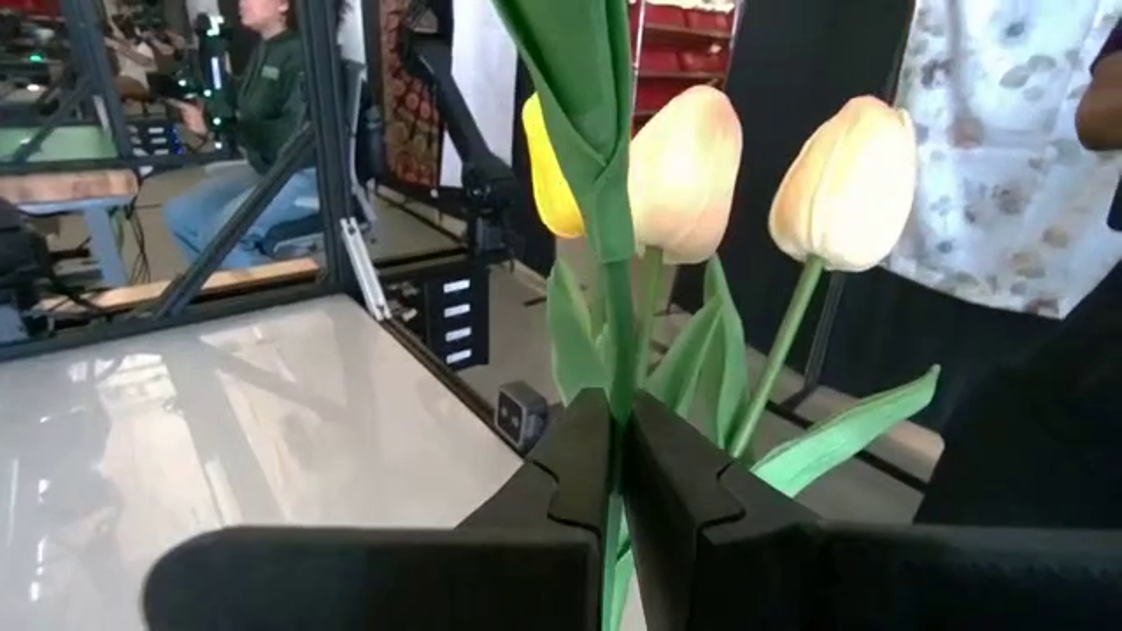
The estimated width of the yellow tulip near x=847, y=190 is 3.2 cm.
